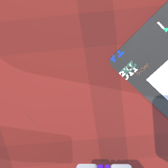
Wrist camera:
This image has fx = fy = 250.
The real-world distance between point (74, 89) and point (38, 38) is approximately 26 millimeters.
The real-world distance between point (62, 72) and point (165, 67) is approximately 44 millimeters.
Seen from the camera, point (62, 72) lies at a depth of 111 millimeters.
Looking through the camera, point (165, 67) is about 104 millimeters away.
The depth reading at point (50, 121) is 122 millimeters.
